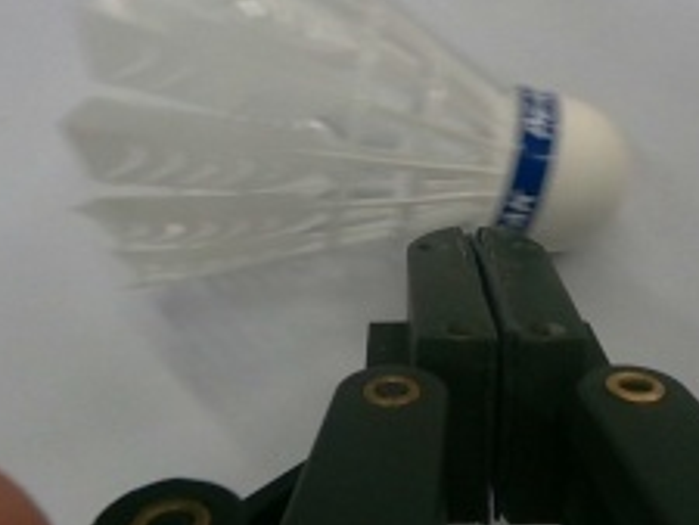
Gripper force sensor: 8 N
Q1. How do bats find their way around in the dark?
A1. Many bats make high-pitched calls and listen for the echoes.

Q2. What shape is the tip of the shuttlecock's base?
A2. Rounded, like a dome

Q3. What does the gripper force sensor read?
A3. 8 N

Q4. Not the pixel distance, the real one: how far is the white feather shuttlecock @ (296, 147) from point (38, 427), in centimeters? Round it.
A4. 7 cm

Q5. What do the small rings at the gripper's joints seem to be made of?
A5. Brass-coloured metal

Q6. nearer the camera? the white feather shuttlecock @ (296, 147) or point (601, 476)
A6. point (601, 476)

Q7. Please report the distance between the lens and point (302, 380). Report lengths in centimeters. Round it.
A7. 12 cm

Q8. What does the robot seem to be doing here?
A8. Reaching for a shuttlecock

